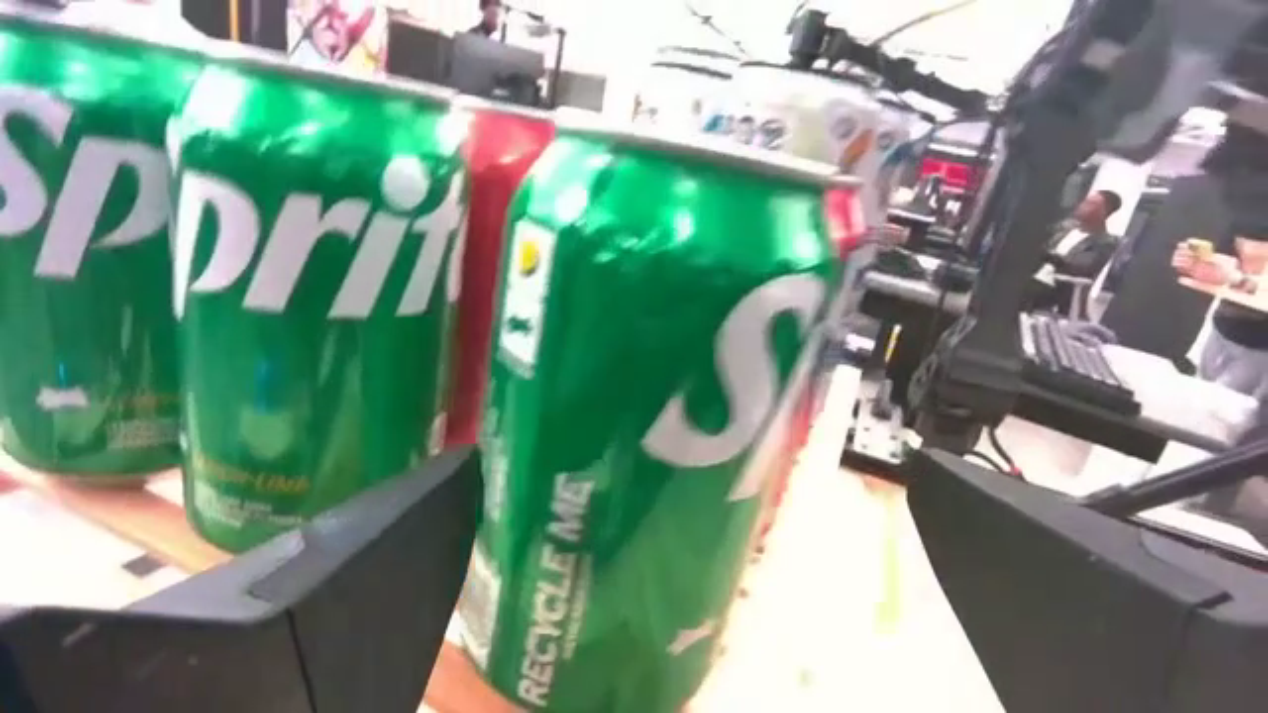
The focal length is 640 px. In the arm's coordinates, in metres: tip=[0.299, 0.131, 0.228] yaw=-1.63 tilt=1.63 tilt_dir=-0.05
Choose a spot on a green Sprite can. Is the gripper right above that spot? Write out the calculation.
Green Sprite can: at (94, 86)
Where the gripper would land: (699, 474)
Offset right in the picture ≈ -0.145 m
Offset up in the picture ≈ 0.057 m
Picture right, in the arm's axes = (cos(yaw), sin(yaw)) = (cos(-1.63), sin(-1.63)) = (-0.059, -0.998)
Picture up, in the arm's axes = (-sin(yaw), cos(yaw)) = (0.998, -0.059)
Move = offset right × picture right + offset up × picture up = -0.145 × (-0.059, -0.998) + 0.057 × (0.998, -0.059) = (0.065, 0.141) m
Goal = tip + move = (0.299, 0.131) + (0.065, 0.141) = (0.364, 0.272) m
Length of the move = √(0.065² + 0.141²) = 0.155 m
Lined up (within 0.02 m)? 0.155 ≥ 0.02, so no
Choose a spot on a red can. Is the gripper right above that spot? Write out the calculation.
Red can: at (512, 131)
Where the gripper would land: (699, 474)
Offset right in the picture ≈ -0.058 m
Offset up in the picture ≈ 0.102 m
Picture right, in the arm's axes = (cos(yaw), sin(yaw)) = (cos(-1.63), sin(-1.63)) = (-0.059, -0.998)
Picture up, in the arm's axes = (-sin(yaw), cos(yaw)) = (0.998, -0.059)
Move = offset right × picture right + offset up × picture up = -0.058 × (-0.059, -0.998) + 0.102 × (0.998, -0.059) = (0.105, 0.052) m
Goal = tip + move = (0.299, 0.131) + (0.105, 0.052) = (0.404, 0.183) m
Length of the move = √(0.105² + 0.052²) = 0.117 m
Lined up (within 0.02 m)? 0.117 ≥ 0.02, so no
